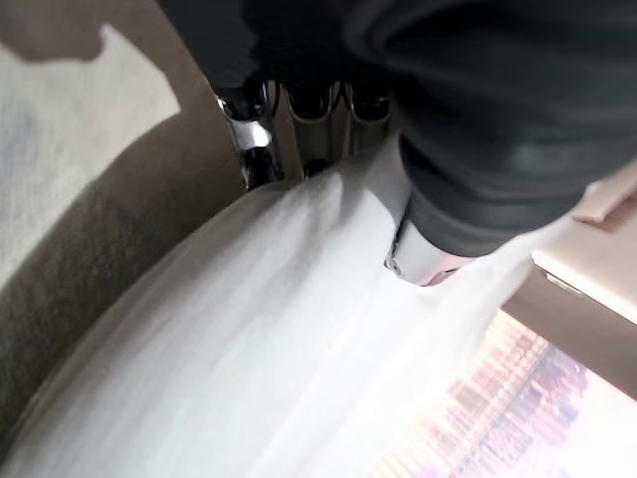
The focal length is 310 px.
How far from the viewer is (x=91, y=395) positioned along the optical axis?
96mm

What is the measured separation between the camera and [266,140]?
100 millimetres

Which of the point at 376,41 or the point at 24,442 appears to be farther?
the point at 24,442

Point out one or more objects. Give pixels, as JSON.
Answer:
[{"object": "cloth", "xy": [298, 300]}]

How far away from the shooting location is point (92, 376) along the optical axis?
0.099 m

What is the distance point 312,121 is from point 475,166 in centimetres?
6.1

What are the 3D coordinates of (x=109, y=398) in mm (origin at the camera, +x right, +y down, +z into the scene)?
(-66, 44, 96)

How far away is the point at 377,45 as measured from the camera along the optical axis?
56mm

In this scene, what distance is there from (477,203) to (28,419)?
0.155 metres

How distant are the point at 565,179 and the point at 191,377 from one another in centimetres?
10.3

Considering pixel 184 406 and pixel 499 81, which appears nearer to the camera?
pixel 499 81

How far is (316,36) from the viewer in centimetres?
6.4

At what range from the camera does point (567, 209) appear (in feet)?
0.226

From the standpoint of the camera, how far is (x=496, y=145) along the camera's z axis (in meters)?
0.055

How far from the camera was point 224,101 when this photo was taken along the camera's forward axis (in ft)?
0.298

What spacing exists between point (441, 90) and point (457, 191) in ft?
0.073

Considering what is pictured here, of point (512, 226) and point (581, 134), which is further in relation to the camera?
point (512, 226)

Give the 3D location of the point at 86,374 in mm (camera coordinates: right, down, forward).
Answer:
(-77, 38, 101)
